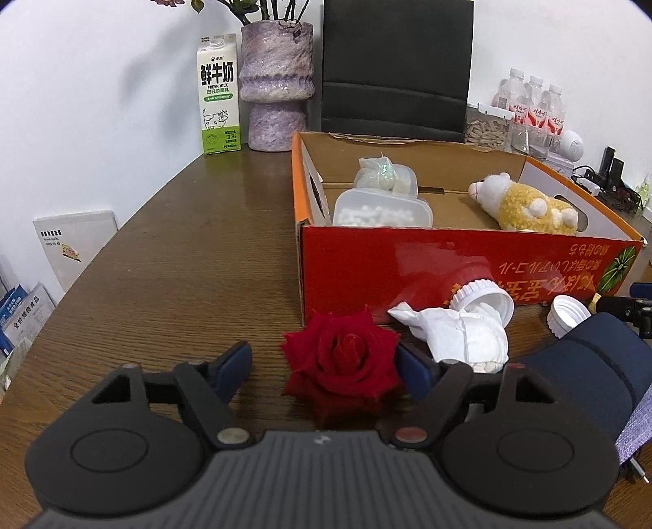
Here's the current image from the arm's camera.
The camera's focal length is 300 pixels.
lens-to-red cardboard box at (448,261) distance: 153 mm
measured depth of the shiny bag at (383,173): 258 mm
depth to the tipped white bottle at (481,299): 157 mm
viewer distance to the spot at pixel (378,132): 473 mm
nearer to lens (the spot at pixel (509,160) / the spot at pixel (333,123)): the spot at pixel (509,160)
